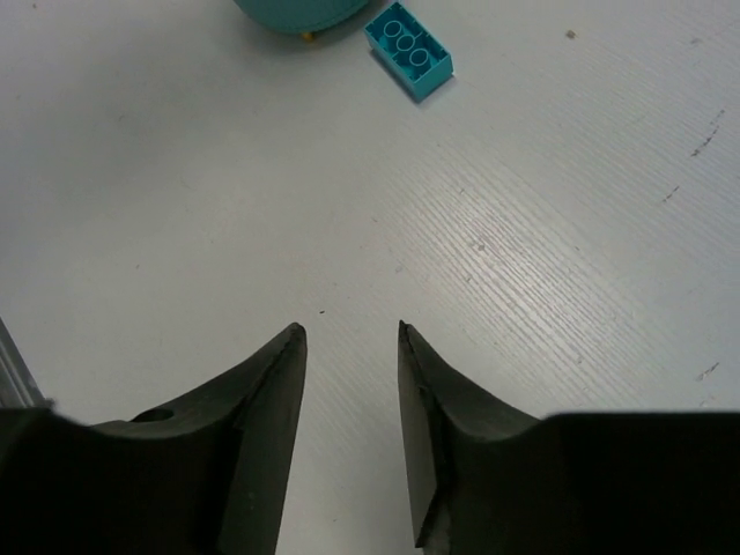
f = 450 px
From the viewpoint of this photo, the surface at (94,222) is 39 cm away.
Depth-wise, of the surface at (163,81) and the surface at (339,426), the nearer is the surface at (339,426).
The surface at (94,222) lies at a distance from the surface at (89,363) of about 12 cm.
The straight-line distance between the surface at (163,81) and the surface at (170,44) is 4 cm.
In this photo, of the surface at (248,531) and the surface at (170,44), the one closer to the camera is the surface at (248,531).
The surface at (265,485) sits 10 cm from the camera.
In this image, the depth of the surface at (89,363) is roughly 37 cm.
